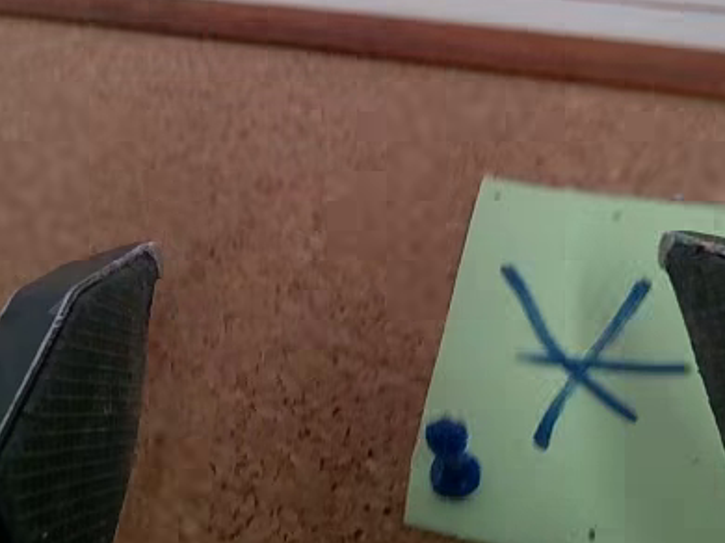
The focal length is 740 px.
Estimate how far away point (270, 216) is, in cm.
15.7
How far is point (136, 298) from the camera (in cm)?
9.5
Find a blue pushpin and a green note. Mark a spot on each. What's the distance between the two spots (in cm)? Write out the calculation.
Blue pushpin: pixel (452, 460), depth ~ 11.2 cm
Green note: pixel (606, 400), depth ~ 12.0 cm
Difference in the image plane ~ 2.8 cm
Depth difference = 12.0 - 11.2 = 0.8 cm
Straight-line distance = sqrt(difference in the image plane**2 + depth difference**2) = sqrt(2.8**2 + 0.8**2) = 2.9 cm
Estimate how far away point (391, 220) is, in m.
0.154
